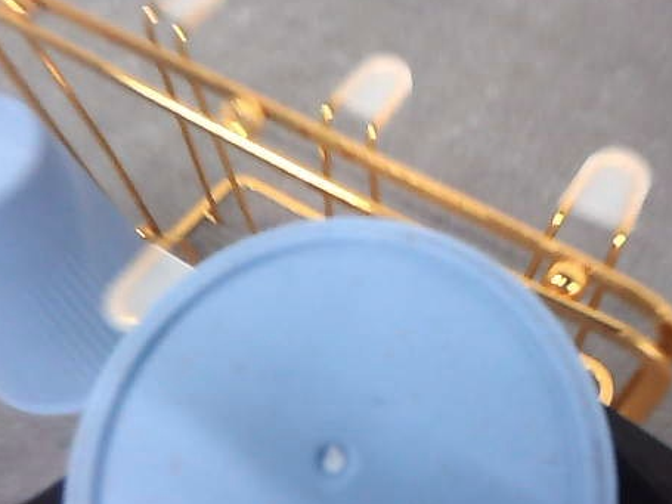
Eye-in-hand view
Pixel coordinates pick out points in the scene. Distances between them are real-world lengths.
<question>Please give distance of the spot at (x=322, y=426) from the spot at (x=495, y=192). Reply in plain English.</question>
<answer>They're about 29.7 cm apart.</answer>
<question>What's the z-distance of the spot at (x=495, y=192) from the camera? Reply in plain English.</question>
<answer>35.5 cm from the camera.</answer>
<question>Estimate the distance from the camera to the spot at (x=322, y=426). Reply in plain English.</question>
<answer>Depth: 7.6 cm.</answer>
